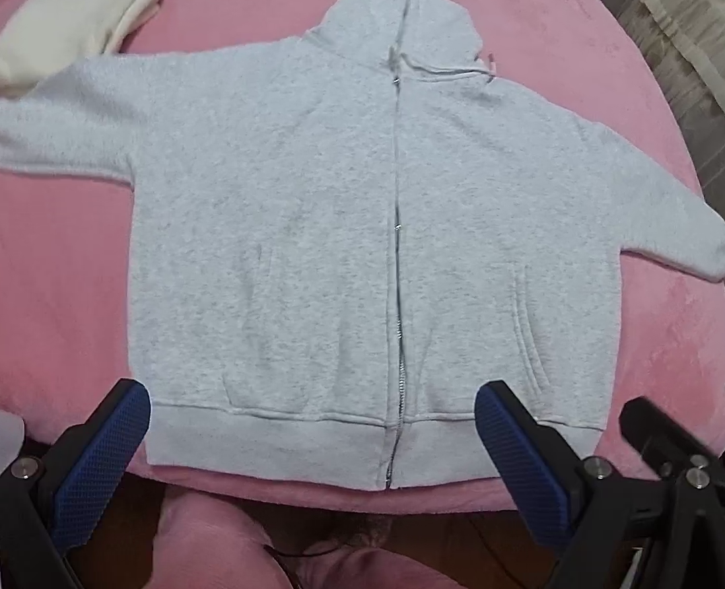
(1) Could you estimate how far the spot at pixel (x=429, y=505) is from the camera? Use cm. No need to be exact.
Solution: Looks like 42 centimetres.
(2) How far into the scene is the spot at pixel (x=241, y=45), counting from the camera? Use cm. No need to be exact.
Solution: It's roughly 54 centimetres from the lens.
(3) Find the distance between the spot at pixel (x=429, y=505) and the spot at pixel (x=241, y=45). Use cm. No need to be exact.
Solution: Approximately 70 centimetres.
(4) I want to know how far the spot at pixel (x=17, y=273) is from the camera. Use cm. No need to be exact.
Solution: The camera is 39 centimetres from the spot at pixel (x=17, y=273).
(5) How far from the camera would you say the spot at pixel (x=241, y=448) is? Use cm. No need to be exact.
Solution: It's roughly 38 centimetres from the lens.
